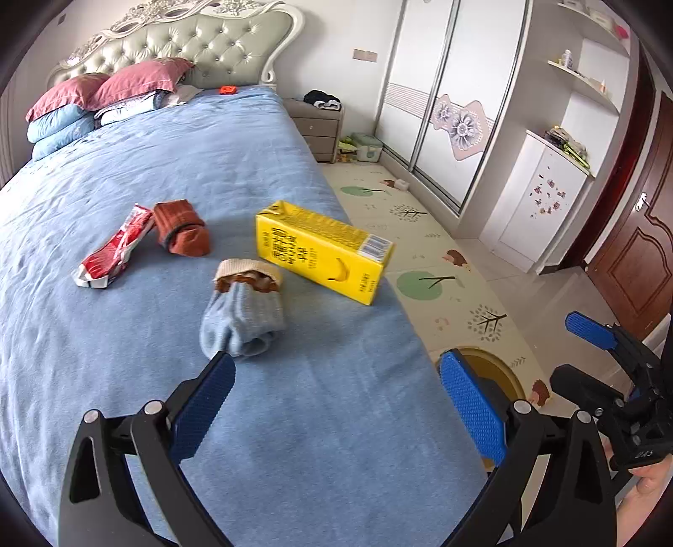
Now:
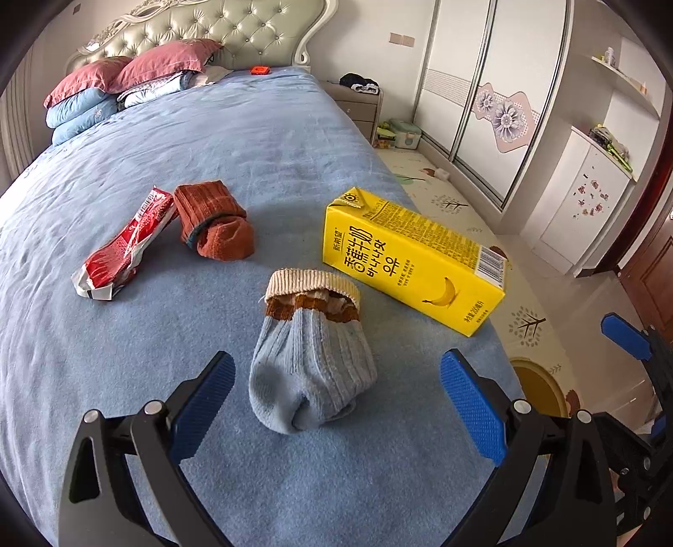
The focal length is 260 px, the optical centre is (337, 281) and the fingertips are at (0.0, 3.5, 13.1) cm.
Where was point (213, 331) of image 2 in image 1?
[180, 303]
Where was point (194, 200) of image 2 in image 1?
[167, 214]
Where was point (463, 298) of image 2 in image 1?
[354, 273]
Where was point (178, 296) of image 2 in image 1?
[156, 282]
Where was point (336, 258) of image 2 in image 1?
[267, 252]
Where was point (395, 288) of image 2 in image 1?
[307, 270]
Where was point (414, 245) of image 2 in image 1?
[313, 237]
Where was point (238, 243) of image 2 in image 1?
[198, 244]
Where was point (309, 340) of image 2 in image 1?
[237, 299]
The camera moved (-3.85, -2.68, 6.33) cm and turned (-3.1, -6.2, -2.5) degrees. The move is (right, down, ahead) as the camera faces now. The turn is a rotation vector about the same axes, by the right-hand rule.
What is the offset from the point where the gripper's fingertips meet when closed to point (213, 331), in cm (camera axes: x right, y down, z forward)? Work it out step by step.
Match in image 1: (180, 303)
Lens distortion: significant, but it mostly cancels in the depth
With the camera's turn undone = (180, 303) rotated by (3.1, 6.2, 2.5) degrees = (216, 282)
Disparity in y = 282 − 331 = -49 px
Pixels from centre = 282 − 281 = 1 px
Depth = (focal length × move down − pixels from centre × move ahead) ÷ disparity = (260 × (-2.68) − 1 × 6.33) ÷ (-49) = (-696.8 − 6.33) ÷ (-49) = -703.13 ÷ (-49) = 14.3 cm
Right of the camera ≈ -7.6 cm
Down from the camera ≈ 3.1 cm
From the fingertips = (right, down, depth) − fingertips = (-7.6, 3.1, 14.3) − (0.0, 3.5, 13.1) = (-7.6, -0.4, 1.2) cm
If I closed now, would that point be between the fingertips? no
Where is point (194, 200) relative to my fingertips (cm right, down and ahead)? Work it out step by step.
Match in image 1: (167, 214)
Lens distortion: too large to triangulate
Depth by eye ≈ 15.8 cm
Right of the camera ≈ -10.3 cm
Down from the camera ≈ -5.8 cm
From the fingertips = (right, down, depth) − fingertips = (-10.3, -5.8, 15.8) − (0.0, 3.5, 13.1) = (-10.3, -9.3, 2.7) cm
If I closed now, would that point be between the fingertips? no
